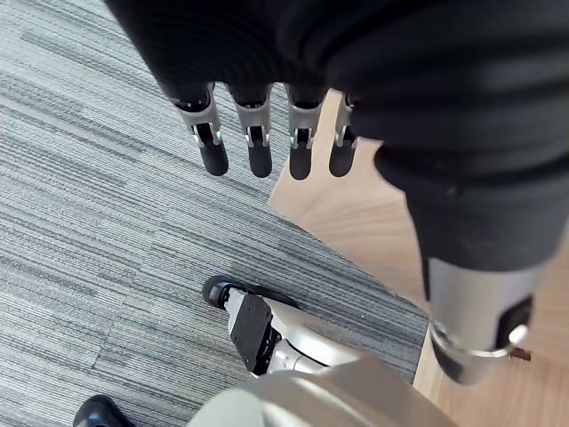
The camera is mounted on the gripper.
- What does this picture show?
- A black and silver robotic hand hangs over a striped grey floor and a light wooden surface, with pale robot parts below.
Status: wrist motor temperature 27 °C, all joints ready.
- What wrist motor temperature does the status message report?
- The wrist motor temperature is reported as 27 °C.
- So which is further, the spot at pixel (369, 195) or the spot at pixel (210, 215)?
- the spot at pixel (210, 215)
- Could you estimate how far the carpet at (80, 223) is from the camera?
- around 49.6 centimeters
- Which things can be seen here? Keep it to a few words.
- Robotic hand, carpet, wooden surface, robot parts
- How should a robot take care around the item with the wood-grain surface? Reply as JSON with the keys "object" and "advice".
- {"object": "wooden surface", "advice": "Approach slowly and keep the fingers clear of its edges to avoid knocking or scratching it."}
